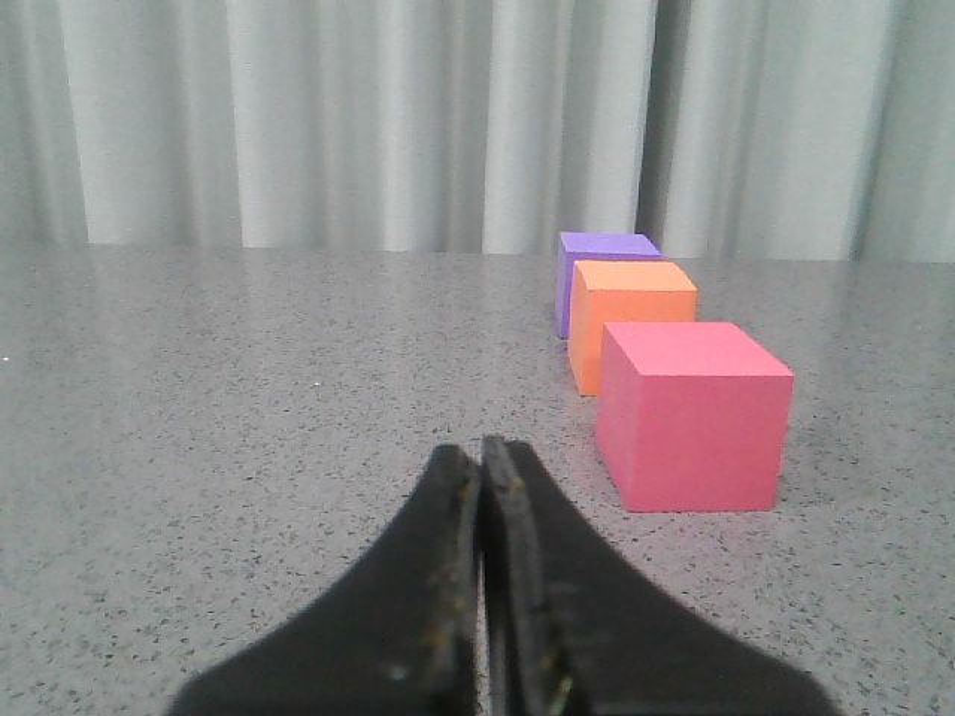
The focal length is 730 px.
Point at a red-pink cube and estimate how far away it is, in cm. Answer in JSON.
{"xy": [694, 396], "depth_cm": 28.4}
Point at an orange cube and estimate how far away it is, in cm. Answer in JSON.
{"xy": [612, 290], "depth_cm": 38.5}
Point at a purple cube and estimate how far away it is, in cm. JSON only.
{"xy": [605, 246], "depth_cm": 48.6}
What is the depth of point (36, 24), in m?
0.669
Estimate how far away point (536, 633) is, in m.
0.069
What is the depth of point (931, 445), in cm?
36.2
